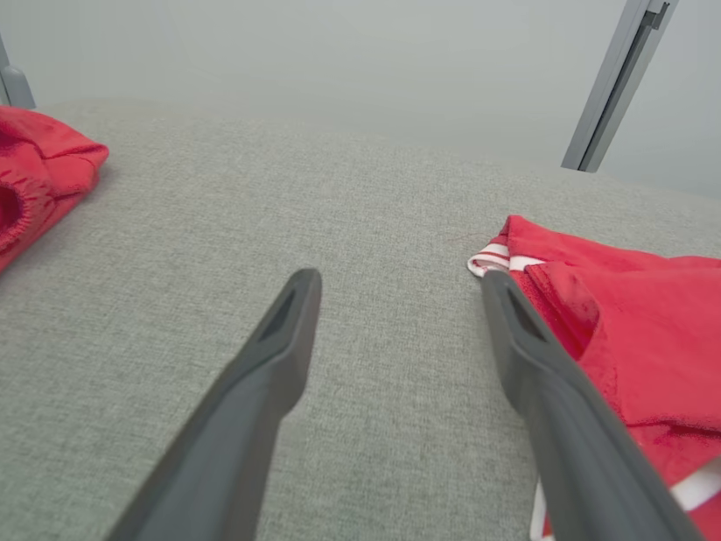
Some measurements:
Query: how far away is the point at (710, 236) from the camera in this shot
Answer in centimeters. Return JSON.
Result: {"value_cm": 30}
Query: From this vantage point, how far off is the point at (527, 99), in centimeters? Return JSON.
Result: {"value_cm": 63}
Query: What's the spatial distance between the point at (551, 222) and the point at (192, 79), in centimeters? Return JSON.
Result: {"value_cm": 68}
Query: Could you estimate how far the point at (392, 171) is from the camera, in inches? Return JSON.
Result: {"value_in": 13}
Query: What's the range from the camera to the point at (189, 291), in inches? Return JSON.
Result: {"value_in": 9}
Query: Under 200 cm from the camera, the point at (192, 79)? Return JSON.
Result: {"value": true}
